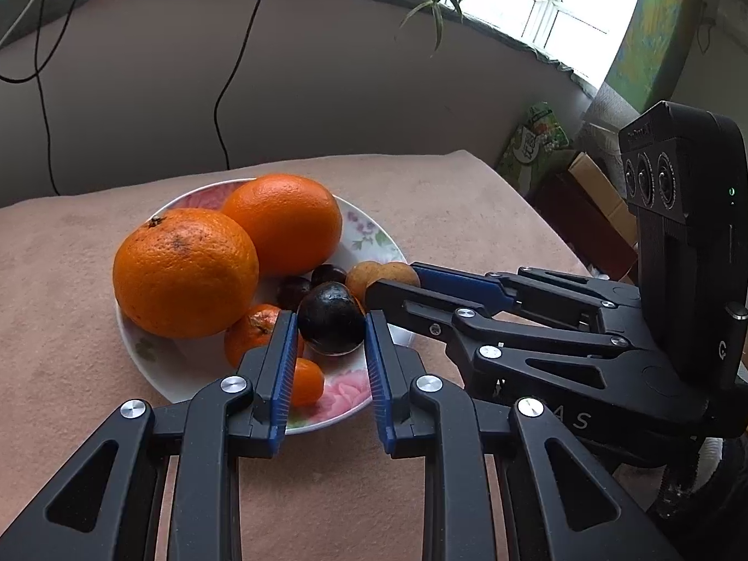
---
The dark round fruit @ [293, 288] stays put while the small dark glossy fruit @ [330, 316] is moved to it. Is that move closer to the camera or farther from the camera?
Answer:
farther
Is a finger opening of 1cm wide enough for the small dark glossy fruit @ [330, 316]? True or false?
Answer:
False.
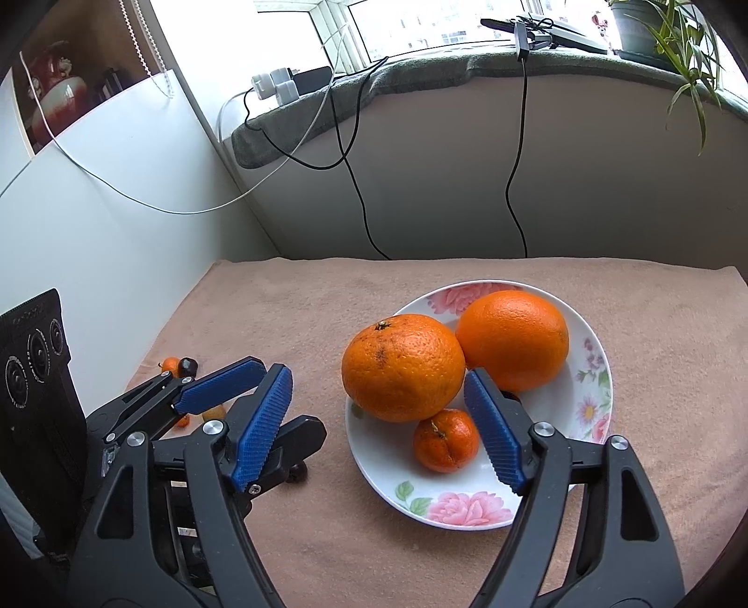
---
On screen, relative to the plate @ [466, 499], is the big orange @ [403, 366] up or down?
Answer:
up
